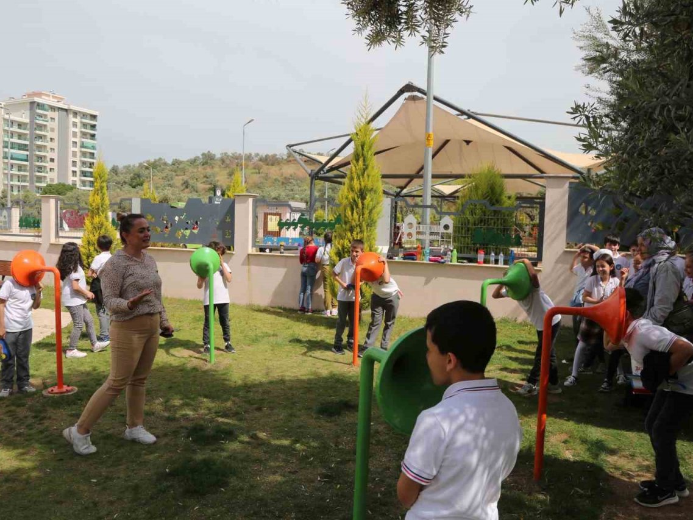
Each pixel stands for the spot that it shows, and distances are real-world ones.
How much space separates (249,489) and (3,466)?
2.02 m

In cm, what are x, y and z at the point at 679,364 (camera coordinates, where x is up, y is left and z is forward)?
(-64, -204, 361)

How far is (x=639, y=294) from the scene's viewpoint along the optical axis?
4064 mm

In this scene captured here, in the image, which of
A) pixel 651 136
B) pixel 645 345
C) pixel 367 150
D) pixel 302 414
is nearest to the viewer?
pixel 651 136

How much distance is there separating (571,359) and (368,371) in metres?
6.63

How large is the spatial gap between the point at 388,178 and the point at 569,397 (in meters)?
14.3

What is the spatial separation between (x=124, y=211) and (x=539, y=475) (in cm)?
1266

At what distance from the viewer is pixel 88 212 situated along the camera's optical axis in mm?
15121

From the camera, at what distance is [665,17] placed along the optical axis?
2854mm

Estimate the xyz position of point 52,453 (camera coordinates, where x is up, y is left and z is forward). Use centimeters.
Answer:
(-159, 242, 483)

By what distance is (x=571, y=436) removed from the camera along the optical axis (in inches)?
209

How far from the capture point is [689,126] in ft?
8.47

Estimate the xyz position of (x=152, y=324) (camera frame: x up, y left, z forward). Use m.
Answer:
(-0.52, 1.57, 4.75)

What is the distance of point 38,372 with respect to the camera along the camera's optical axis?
7.30 meters

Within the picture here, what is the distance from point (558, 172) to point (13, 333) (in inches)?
635

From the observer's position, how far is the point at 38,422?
218 inches

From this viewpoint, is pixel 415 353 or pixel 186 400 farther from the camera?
pixel 186 400

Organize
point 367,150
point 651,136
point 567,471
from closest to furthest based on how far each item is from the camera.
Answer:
point 651,136 < point 567,471 < point 367,150

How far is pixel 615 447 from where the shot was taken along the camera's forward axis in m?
5.07

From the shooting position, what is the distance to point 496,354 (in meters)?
8.47

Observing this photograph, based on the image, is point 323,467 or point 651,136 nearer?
point 651,136

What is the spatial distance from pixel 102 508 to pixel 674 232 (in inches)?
151

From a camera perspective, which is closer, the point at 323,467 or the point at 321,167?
the point at 323,467
